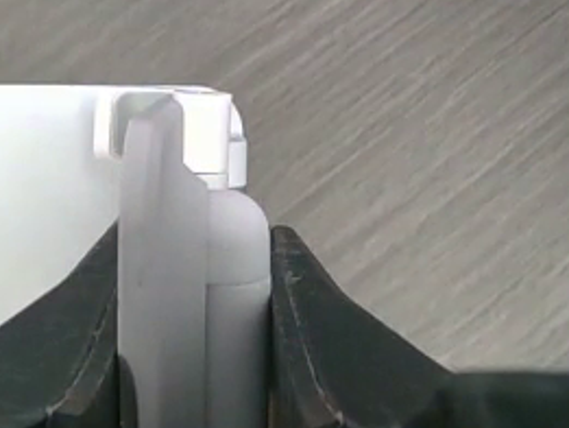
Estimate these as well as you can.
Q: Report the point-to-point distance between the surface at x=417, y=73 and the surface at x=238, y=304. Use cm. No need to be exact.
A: 21
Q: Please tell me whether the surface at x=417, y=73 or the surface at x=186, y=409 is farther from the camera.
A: surface at x=417, y=73
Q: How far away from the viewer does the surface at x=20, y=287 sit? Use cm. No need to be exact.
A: 20
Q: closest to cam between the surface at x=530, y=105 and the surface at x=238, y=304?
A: surface at x=238, y=304
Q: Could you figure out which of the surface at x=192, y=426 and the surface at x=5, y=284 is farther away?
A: surface at x=5, y=284
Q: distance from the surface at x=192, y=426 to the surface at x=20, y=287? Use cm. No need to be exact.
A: 10
